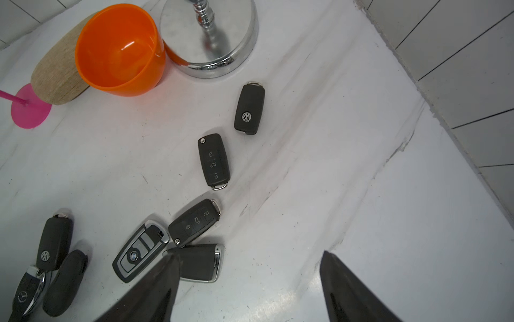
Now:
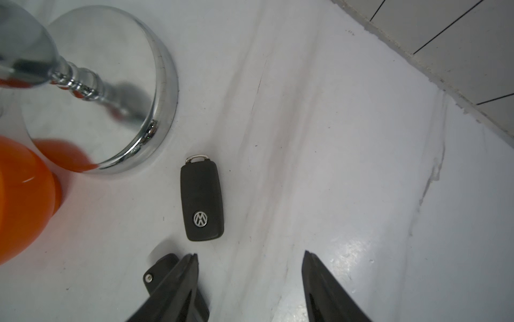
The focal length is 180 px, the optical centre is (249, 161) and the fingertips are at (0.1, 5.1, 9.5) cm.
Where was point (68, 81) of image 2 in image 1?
[201, 9]
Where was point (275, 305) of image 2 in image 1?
[272, 191]
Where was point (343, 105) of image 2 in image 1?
[356, 88]
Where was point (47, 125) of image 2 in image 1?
[173, 32]
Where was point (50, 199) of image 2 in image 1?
[158, 77]
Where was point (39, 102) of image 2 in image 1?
[174, 17]
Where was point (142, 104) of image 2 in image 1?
[224, 46]
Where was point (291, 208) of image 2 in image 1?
[303, 137]
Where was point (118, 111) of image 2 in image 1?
[210, 43]
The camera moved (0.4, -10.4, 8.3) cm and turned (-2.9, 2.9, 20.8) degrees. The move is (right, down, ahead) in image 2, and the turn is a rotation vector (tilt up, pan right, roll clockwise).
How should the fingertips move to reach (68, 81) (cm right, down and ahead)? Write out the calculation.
Same point in image 1: (201, 9)
Lens distortion: small, but non-square pixels can throw off triangulation
Estimated depth: about 14.3 cm
Right of the camera: about -14.4 cm
Down from the camera: about -5.9 cm
Offset = (right, down, depth) - fingertips = (-14.4, -5.9, 14.3) - (0.1, 5.1, 9.5) = (-14.5, -11.0, 4.8) cm
If I closed now, would that point be between the fingertips? no
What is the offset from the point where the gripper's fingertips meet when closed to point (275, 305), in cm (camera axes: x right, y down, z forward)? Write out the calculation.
Same point in image 1: (272, 191)
Lens distortion: small
Corrected for the turn = (272, 191) rotated by (2.9, -2.9, -20.8) degrees = (270, 173)
Parallax in y = 173 - 305 = -132 px
Pixels from centre = 173 - 161 = 12 px
Depth = (focal length * move down - pixels from centre * move ahead) / parallax = (180 * (-10.4) - 12 * 8.3) / (-132) = (-1872 - 99.6) / (-132) = -1971.6 / (-132) = 14.9 cm
Right of the camera: about 2.1 cm
Down from the camera: about 11.1 cm
Offset = (right, down, depth) - fingertips = (2.1, 11.1, 14.9) - (0.1, 5.1, 9.5) = (2.0, 6.0, 5.4) cm
If I closed now, would that point be between the fingertips? no
